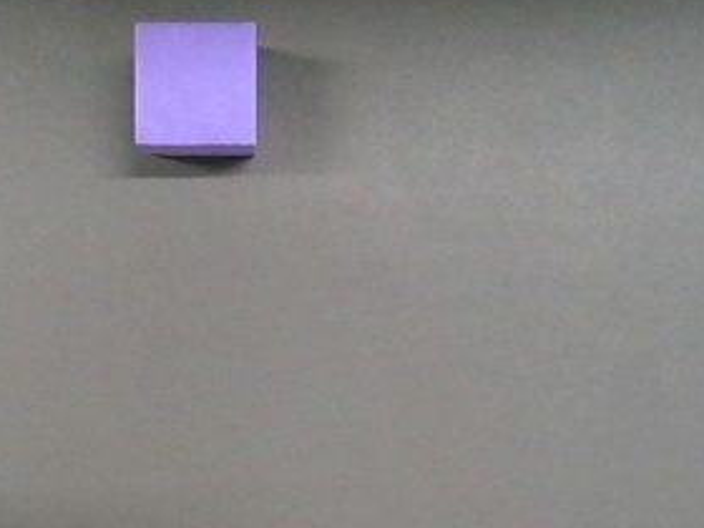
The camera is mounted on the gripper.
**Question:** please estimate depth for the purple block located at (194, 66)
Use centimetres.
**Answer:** The purple block located at (194, 66) sits about 48.7 centimetres away.

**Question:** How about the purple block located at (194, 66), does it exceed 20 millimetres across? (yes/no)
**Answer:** yes

